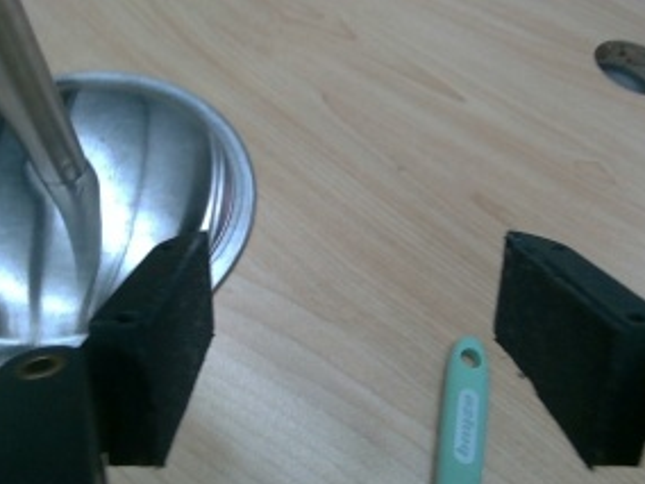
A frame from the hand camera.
Compute the depth of point 412,98 in camera coordinates. 0.256 metres
Judging by depth only, is point 341,346 nearer to the viewer than point 484,10? Yes
what is distance of the mint-green handle at 464,428 to the camera 0.167 metres
Is point 364,23 in front of point 110,226, as seen from the camera? No
